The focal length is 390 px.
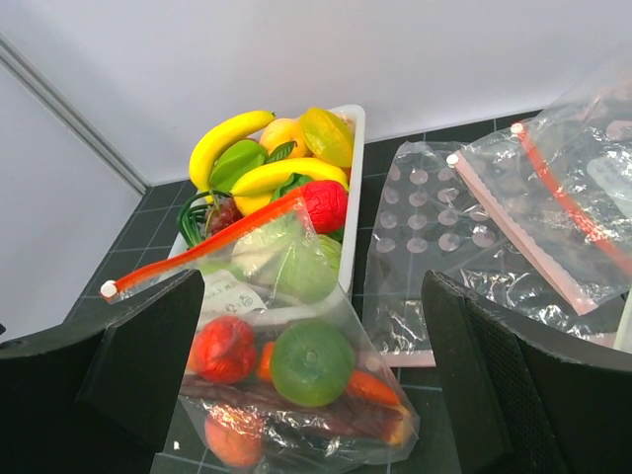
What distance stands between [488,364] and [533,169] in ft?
1.416

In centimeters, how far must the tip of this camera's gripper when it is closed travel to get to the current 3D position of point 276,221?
14.9

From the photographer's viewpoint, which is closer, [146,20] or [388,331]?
[388,331]

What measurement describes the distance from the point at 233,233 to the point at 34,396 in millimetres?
250

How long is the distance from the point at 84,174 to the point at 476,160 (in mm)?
782

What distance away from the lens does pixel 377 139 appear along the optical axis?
0.693 metres

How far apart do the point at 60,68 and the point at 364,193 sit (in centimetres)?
62.6

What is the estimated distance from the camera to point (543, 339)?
8.5 centimetres

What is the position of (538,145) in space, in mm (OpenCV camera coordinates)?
(263, -108, 456)

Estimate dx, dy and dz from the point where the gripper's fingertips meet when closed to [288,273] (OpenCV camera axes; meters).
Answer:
(-0.020, 0.011, 0.165)

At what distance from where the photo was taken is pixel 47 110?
0.767m

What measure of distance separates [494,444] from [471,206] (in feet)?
1.459

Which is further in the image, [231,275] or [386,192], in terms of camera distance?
[386,192]

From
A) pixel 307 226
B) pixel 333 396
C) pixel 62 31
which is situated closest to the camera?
pixel 307 226

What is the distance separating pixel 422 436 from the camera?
358 mm

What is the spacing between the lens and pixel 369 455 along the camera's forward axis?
34.3cm

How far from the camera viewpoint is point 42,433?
0.220 ft

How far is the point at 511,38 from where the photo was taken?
510 mm

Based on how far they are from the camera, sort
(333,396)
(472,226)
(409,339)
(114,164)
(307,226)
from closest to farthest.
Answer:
(307,226) → (333,396) → (409,339) → (472,226) → (114,164)

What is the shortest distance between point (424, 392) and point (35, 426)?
14.68 inches

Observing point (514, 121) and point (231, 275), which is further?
point (514, 121)

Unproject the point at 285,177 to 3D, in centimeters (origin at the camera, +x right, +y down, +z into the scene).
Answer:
(-4.3, -8.0, 52.2)

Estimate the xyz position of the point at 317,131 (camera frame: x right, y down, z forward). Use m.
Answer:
(0.000, -0.139, 0.512)

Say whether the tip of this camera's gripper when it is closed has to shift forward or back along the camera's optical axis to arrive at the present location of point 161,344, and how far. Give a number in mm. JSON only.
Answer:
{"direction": "back", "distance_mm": 39}

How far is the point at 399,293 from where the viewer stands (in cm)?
45.1

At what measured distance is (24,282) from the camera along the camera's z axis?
0.709m

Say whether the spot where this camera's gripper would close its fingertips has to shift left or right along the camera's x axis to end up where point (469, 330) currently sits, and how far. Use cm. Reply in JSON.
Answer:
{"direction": "right", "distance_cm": 4.3}
